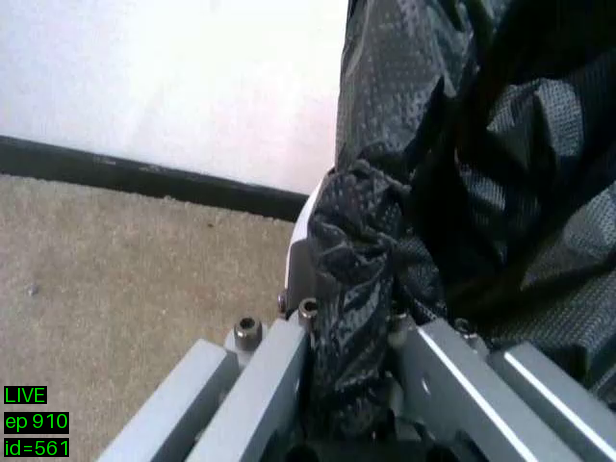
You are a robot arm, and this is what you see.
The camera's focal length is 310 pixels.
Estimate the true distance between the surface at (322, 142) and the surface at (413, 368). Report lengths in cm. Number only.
39.4
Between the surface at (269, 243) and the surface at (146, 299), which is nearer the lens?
surface at (146, 299)
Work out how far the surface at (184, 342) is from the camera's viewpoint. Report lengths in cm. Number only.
42.9
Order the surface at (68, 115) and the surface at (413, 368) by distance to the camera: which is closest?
surface at (413, 368)
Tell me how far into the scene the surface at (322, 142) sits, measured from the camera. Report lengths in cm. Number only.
46.0
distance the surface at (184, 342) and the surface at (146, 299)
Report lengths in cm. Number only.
7.4
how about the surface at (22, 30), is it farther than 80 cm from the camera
No.
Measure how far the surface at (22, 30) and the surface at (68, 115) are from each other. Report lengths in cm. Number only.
8.8
